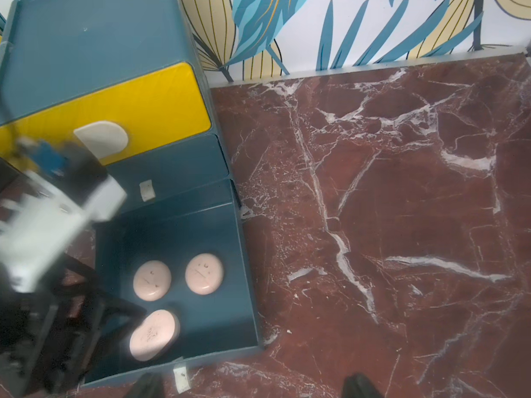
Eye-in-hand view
**Question:** What forward distance along the gripper's axis separates the fingertips from the chest near <90, 35>? Tell me briefly.
**Answer:** 25.7cm along the approach axis.

**Question:** How should I move, left or right, to get my gripper in line with the chest near <90, 35>? Tell me briefly.
**Answer:** The answer is left.

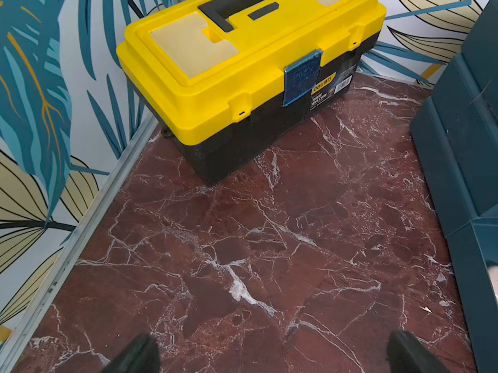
**Question:** What forward distance along the gripper's axis separates the fingertips from the yellow toolbox near <243, 48>? Tell me briefly.
**Answer:** 29.8cm along the approach axis.

**Question:** How should I move, left or right, to get my gripper in line with the yellow toolbox near <243, 48>? Tell me briefly.
**Answer:** The answer is left.

